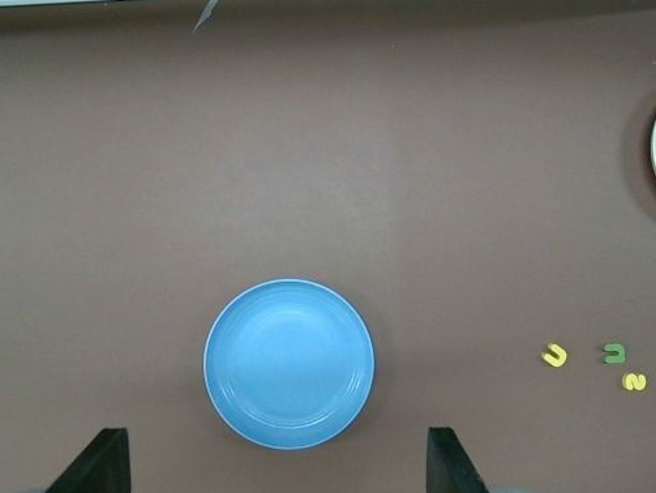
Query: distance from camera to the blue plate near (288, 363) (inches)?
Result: Approximately 23.7 inches
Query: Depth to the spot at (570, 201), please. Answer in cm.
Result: Approximately 62.9 centimetres
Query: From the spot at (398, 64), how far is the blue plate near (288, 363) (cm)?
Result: Approximately 38.8 centimetres
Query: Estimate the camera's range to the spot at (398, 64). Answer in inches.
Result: Approximately 24.6 inches
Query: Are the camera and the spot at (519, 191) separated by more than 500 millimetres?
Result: Yes
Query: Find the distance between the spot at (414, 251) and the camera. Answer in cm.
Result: Approximately 61.9 centimetres
